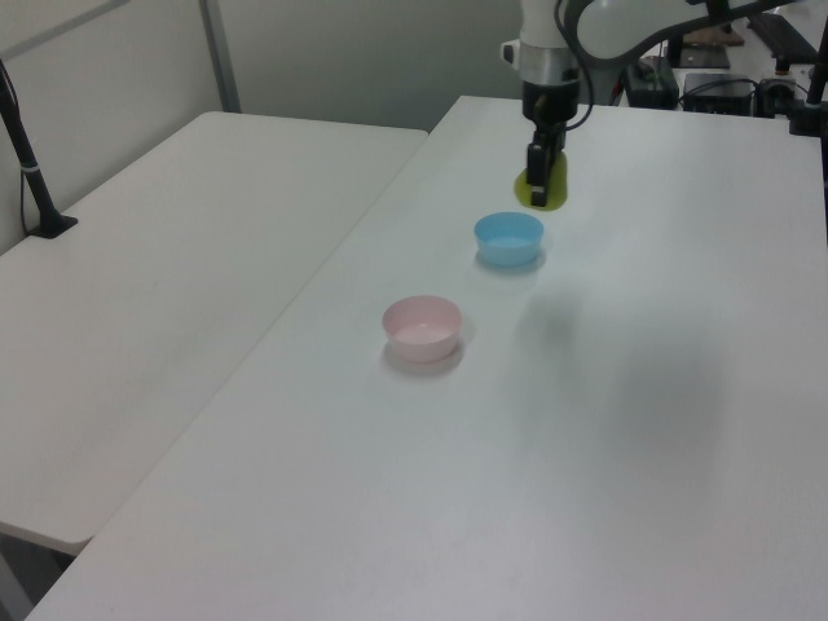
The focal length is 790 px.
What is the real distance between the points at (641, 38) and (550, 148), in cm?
23.6
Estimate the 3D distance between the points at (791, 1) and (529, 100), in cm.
33.2
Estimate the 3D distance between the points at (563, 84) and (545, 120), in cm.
5.1
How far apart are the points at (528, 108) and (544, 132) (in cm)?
3.8
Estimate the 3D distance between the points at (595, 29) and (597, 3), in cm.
2.6
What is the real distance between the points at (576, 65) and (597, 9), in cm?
14.9
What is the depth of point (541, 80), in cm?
100.3
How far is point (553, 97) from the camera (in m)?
1.019
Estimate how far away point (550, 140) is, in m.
1.053
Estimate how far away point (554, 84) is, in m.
1.014
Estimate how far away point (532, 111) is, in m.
1.043
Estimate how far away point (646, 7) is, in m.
0.833
